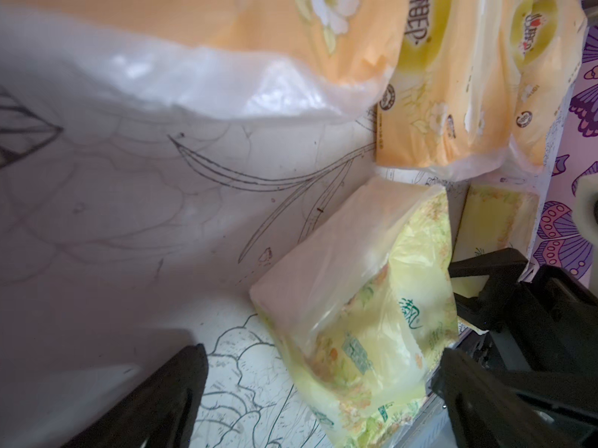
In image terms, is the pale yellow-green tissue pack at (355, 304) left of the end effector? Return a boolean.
False
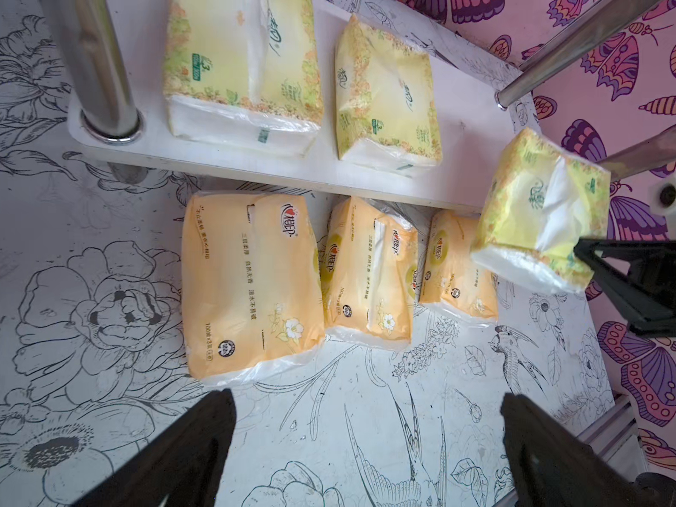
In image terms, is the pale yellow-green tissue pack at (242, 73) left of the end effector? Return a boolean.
True
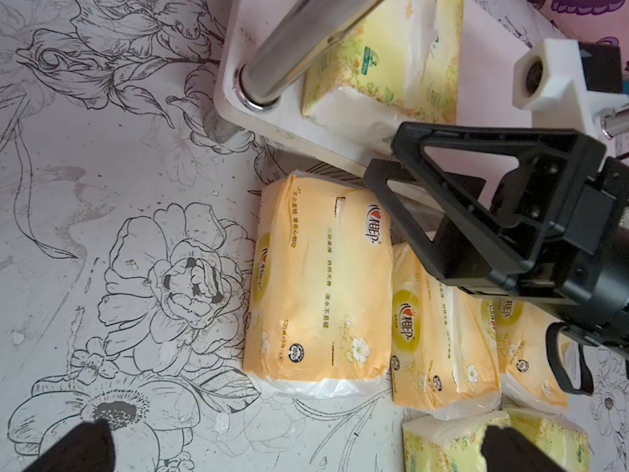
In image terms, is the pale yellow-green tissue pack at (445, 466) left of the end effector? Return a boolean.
False
